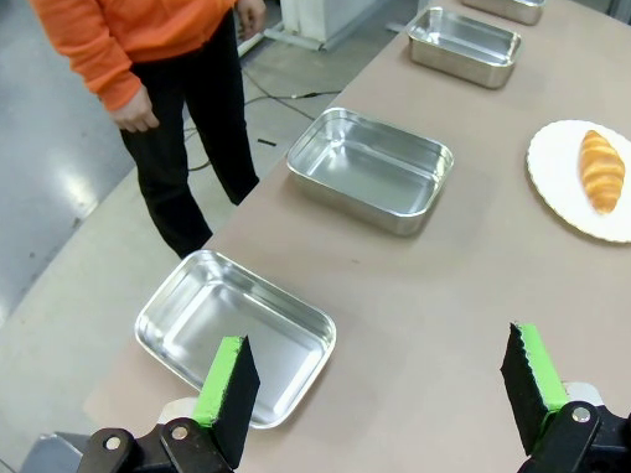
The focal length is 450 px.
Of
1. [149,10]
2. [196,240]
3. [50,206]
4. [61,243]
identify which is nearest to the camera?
[149,10]

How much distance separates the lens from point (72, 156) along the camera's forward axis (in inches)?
75.92

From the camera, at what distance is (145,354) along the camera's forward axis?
47.0cm

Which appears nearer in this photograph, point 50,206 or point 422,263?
point 422,263

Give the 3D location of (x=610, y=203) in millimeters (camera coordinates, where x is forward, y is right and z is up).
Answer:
(497, 383, 41)

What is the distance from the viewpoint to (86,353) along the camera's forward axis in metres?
1.42

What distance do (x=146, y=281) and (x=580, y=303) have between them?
4.730 ft

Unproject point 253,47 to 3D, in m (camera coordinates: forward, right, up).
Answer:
(2.254, -0.344, 1.009)

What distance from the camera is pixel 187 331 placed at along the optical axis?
477 millimetres

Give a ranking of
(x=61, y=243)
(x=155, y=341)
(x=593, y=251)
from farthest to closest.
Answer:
(x=61, y=243)
(x=593, y=251)
(x=155, y=341)

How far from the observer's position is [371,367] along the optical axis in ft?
1.46

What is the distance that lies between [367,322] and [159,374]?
0.770 feet

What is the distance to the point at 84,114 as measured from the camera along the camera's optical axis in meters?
2.09

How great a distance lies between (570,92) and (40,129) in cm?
241.3

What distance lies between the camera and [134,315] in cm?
149.3

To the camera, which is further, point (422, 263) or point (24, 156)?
point (24, 156)

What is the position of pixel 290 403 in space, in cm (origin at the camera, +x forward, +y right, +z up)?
(42.8, -2.6, -16.6)

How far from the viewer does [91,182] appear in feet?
5.98

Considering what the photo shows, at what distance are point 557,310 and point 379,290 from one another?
0.682 ft

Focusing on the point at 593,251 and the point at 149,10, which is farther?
the point at 149,10

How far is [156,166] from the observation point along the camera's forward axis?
1.05 metres

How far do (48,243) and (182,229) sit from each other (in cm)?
81.0

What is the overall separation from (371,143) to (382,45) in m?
1.83
